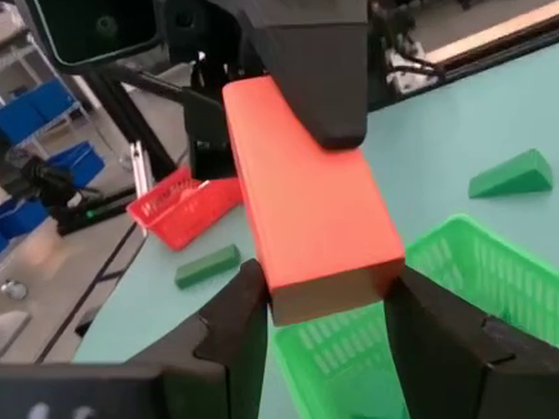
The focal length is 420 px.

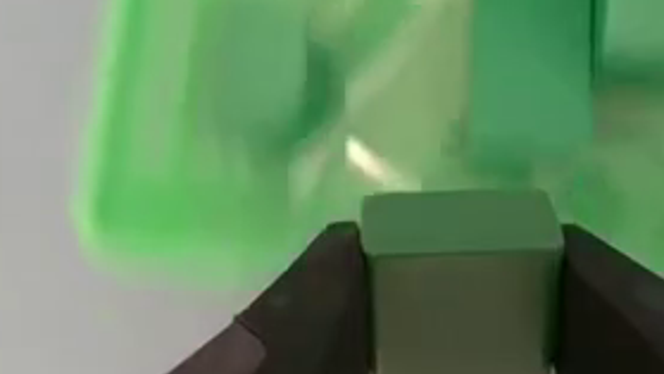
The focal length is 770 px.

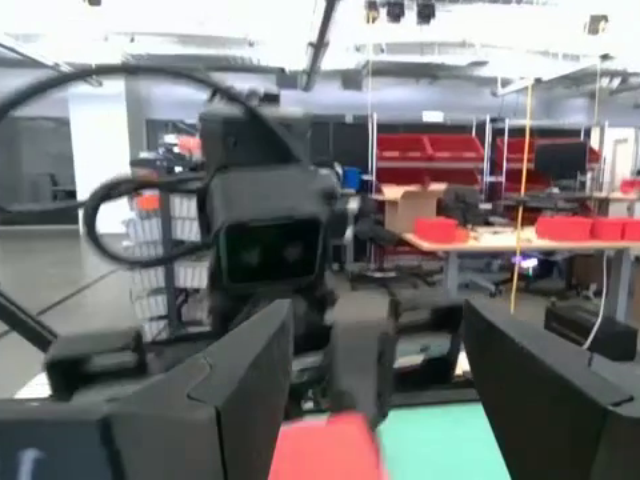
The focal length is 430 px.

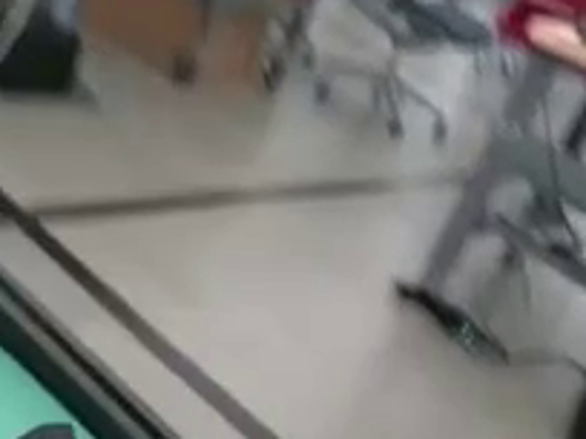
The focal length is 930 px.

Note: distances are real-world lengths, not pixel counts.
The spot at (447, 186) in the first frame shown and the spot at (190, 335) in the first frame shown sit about 0.37 meters from each other.
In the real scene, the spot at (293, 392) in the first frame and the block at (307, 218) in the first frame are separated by 0.15 meters, point to point.
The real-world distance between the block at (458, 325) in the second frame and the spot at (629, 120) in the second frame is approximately 0.12 meters.
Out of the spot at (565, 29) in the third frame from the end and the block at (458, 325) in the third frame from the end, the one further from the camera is the spot at (565, 29) in the third frame from the end.
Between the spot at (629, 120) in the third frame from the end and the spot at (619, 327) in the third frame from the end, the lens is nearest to the spot at (619, 327) in the third frame from the end.
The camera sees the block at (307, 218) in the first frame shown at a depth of 0.10 meters.
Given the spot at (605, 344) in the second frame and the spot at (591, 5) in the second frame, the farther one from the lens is the spot at (591, 5) in the second frame.
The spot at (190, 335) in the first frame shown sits 0.07 meters from the camera.
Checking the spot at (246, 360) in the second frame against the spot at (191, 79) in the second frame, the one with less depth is the spot at (246, 360) in the second frame.
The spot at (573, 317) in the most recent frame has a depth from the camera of 2.97 meters.
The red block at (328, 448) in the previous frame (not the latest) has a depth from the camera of 0.12 meters.
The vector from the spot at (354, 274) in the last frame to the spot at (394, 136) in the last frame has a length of 1.39 meters.
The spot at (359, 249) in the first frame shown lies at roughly 0.10 meters from the camera.
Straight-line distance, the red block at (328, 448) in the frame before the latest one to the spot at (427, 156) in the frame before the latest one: 3.86 meters.
